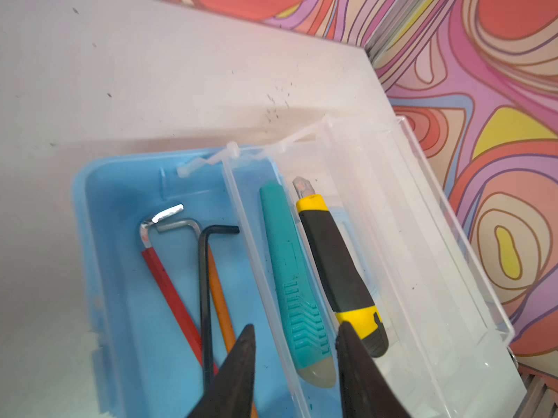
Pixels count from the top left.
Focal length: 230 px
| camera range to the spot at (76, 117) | 25.4 centimeters |
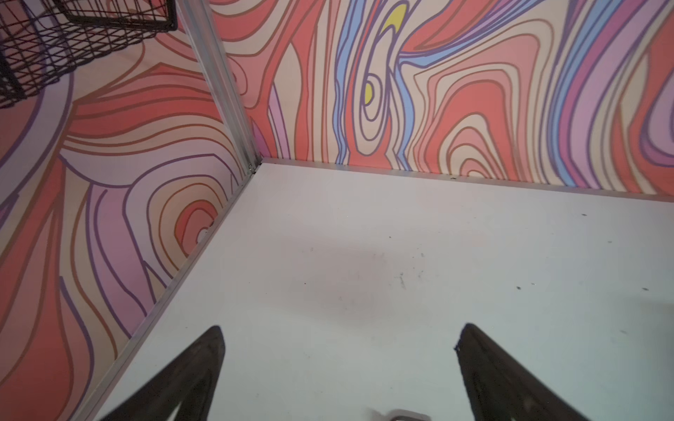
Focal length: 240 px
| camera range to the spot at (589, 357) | 25.2 centimeters |
